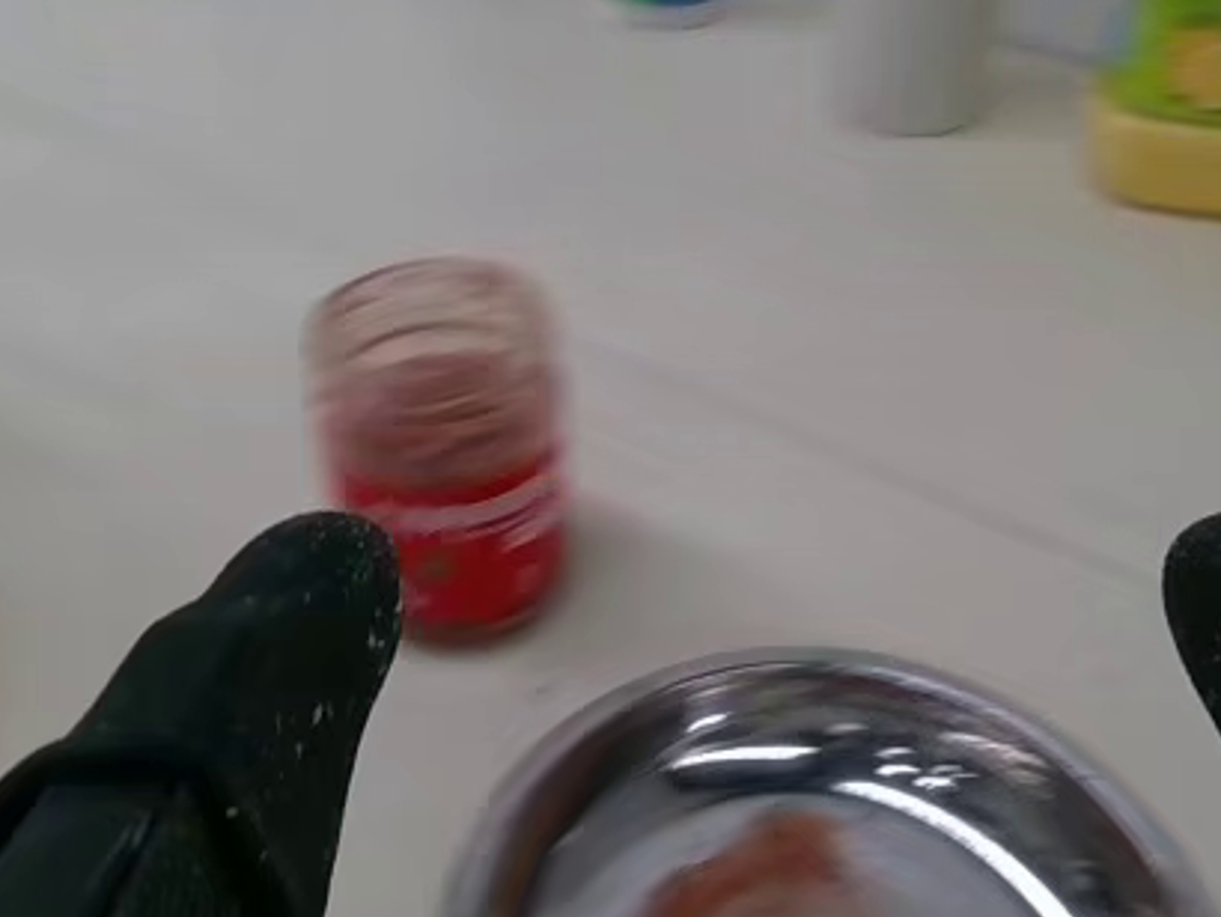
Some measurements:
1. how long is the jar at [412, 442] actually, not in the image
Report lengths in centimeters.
9.3cm or so.
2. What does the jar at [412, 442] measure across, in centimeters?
About 5.4cm, judging by the image.
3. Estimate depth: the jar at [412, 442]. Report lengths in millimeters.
It's 261mm away.
